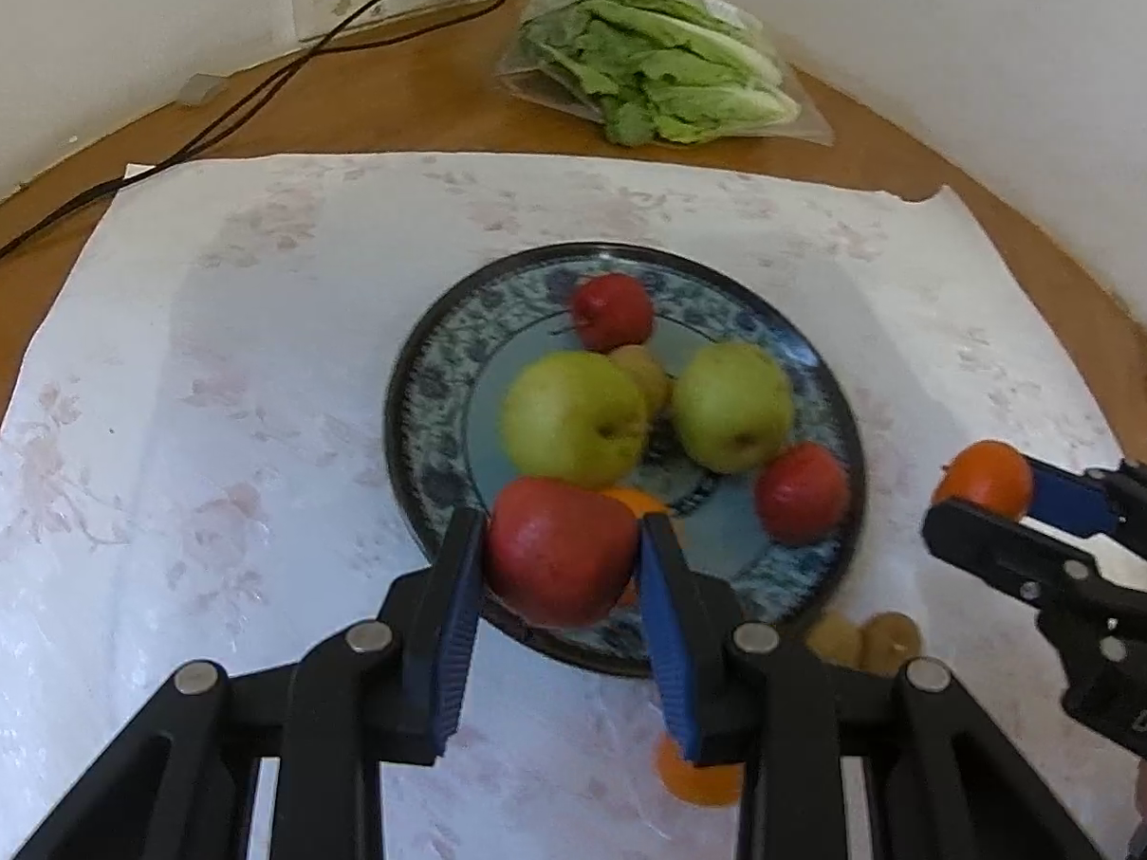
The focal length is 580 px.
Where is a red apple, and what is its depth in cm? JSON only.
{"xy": [560, 553], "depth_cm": 10.3}
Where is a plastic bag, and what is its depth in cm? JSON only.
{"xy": [650, 61], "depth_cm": 33.8}
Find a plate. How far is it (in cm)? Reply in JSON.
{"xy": [502, 318], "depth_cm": 22.7}
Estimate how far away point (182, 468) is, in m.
0.174
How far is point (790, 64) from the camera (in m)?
0.542
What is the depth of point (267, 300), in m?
0.226
